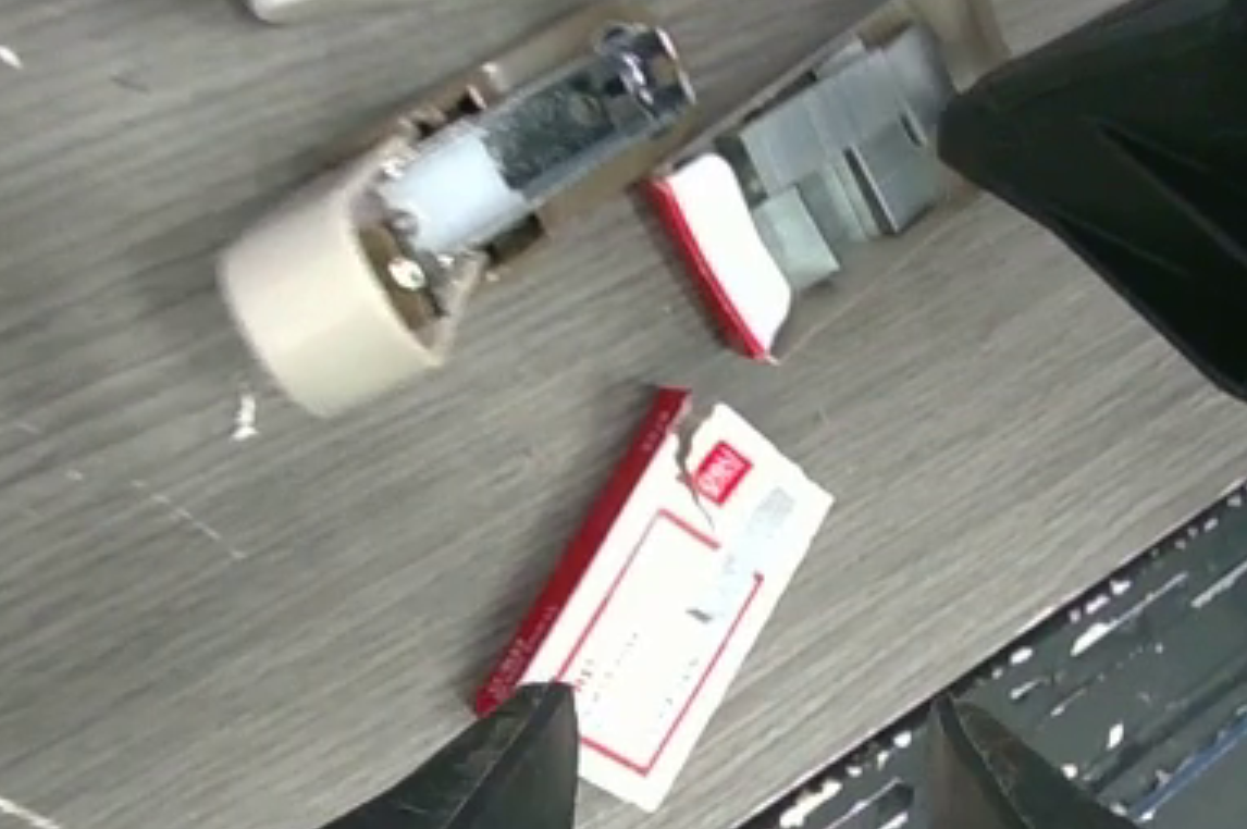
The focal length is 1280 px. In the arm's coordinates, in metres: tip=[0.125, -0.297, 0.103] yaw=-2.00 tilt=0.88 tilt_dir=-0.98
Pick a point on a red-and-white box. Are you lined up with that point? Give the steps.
Red-and-white box: at (674, 576)
Where the gripper would land if lowered straight down: (472, 594)
Gap right in the image ≈ 0.031 m
Gap up in the image ≈ 0.003 m
Image right, in the arm's axes = (cos(yaw), sin(yaw)) = (cos(-2.00), sin(-2.00)) = (-0.416, -0.909)
Image up, in the arm's axes = (-sin(yaw), cos(yaw)) = (0.909, -0.416)
Move = gap right × image right + gap up × image up = 0.031 × (-0.416, -0.909) + 0.003 × (0.909, -0.416) = (-0.010, -0.029) m
Target = tip + move = (0.125, -0.297) + (-0.010, -0.029) = (0.115, -0.326) m
Length of the move = √((-0.010)² + (-0.029)²) = 0.031 m
Lined up (within 0.02 m)? 0.031 ≥ 0.02, so no
